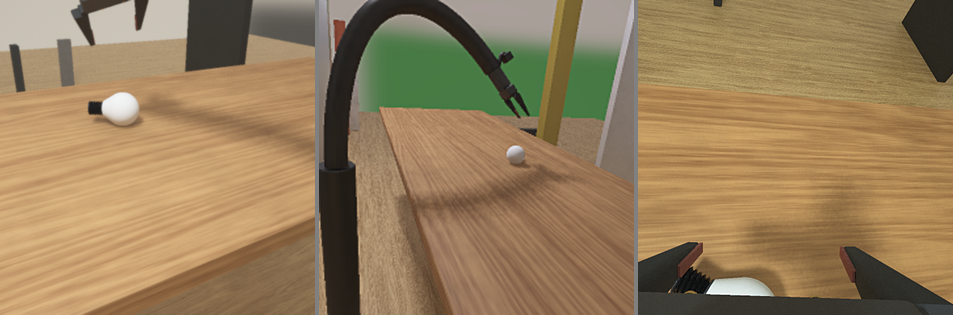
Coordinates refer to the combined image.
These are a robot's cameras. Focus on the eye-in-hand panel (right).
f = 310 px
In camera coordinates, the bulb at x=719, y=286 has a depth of 24.3 centimeters.
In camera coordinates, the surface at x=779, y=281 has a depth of 30.2 centimeters.
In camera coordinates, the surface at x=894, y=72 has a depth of 180.4 centimeters.
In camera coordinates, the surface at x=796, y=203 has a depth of 35.8 centimeters.
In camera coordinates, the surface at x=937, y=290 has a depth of 34.7 centimeters.
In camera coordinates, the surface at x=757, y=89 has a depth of 139.9 centimeters.
